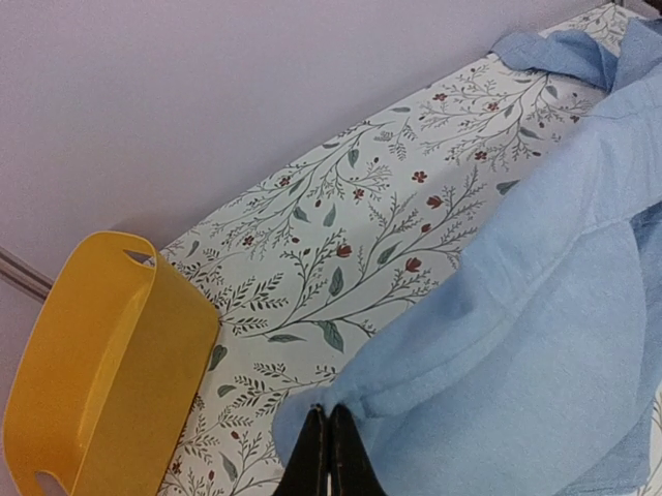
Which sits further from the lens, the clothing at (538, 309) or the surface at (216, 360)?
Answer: The surface at (216, 360).
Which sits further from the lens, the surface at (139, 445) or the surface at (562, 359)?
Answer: The surface at (139, 445).
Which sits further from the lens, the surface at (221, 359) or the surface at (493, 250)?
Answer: The surface at (221, 359).
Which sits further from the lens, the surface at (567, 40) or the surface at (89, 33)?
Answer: The surface at (567, 40).
